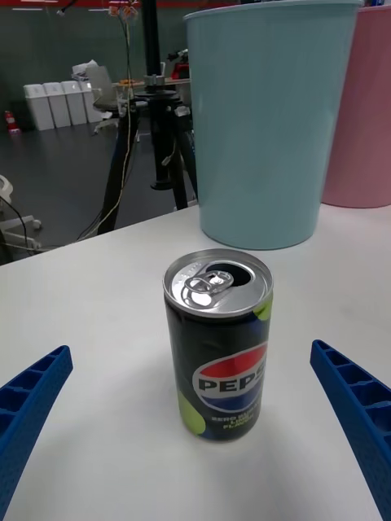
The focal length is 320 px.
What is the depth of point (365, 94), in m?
0.363
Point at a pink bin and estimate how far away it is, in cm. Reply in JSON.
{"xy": [360, 159], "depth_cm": 40.4}
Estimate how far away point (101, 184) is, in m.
3.090
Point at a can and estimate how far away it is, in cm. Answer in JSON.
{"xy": [219, 317], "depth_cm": 13.3}
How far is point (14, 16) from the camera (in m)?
5.139
